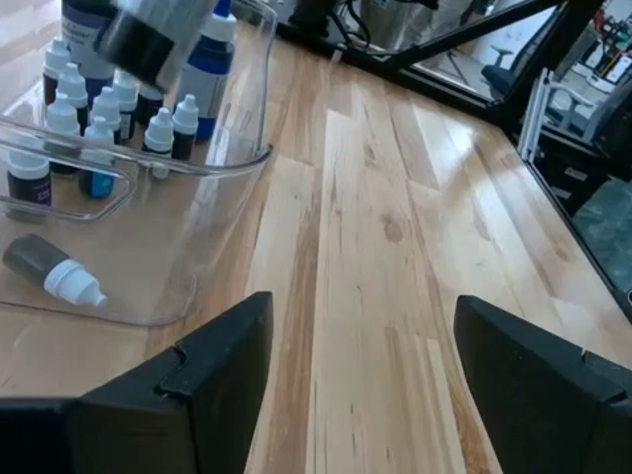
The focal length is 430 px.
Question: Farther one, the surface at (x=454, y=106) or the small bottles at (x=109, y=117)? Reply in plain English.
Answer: When the surface at (x=454, y=106) and the small bottles at (x=109, y=117) are compared by camera distance, the farther is the surface at (x=454, y=106).

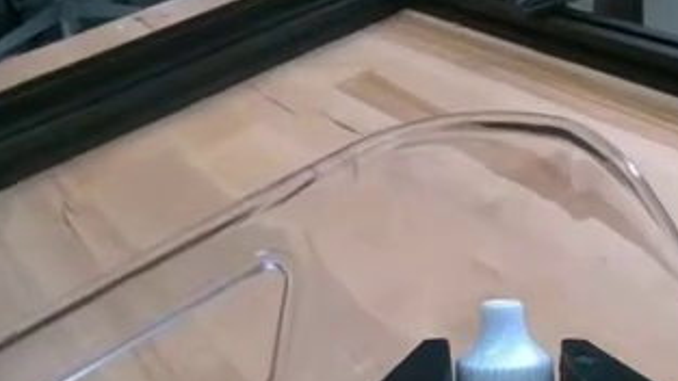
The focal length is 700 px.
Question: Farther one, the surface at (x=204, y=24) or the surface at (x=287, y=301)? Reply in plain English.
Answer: When the surface at (x=204, y=24) and the surface at (x=287, y=301) are compared by camera distance, the farther is the surface at (x=204, y=24).

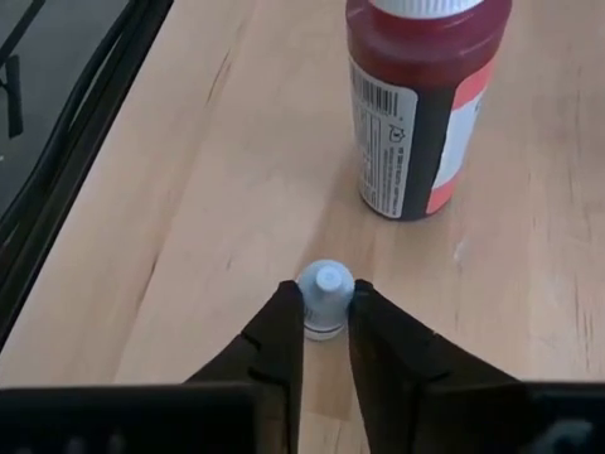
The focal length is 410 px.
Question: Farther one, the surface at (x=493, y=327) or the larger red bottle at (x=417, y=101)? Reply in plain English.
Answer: When the surface at (x=493, y=327) and the larger red bottle at (x=417, y=101) are compared by camera distance, the farther is the surface at (x=493, y=327).

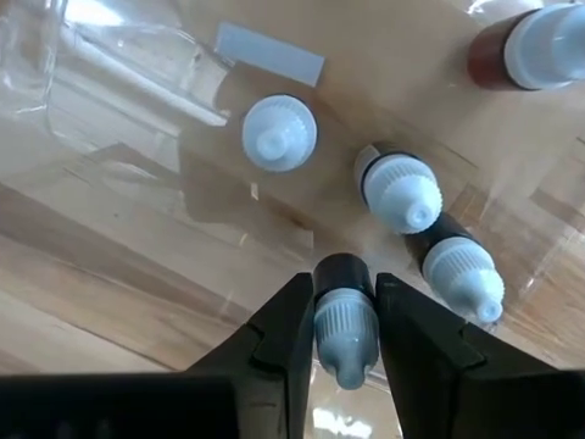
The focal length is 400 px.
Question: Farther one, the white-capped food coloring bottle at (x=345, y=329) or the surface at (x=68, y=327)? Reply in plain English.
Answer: When the white-capped food coloring bottle at (x=345, y=329) and the surface at (x=68, y=327) are compared by camera distance, the farther is the surface at (x=68, y=327).

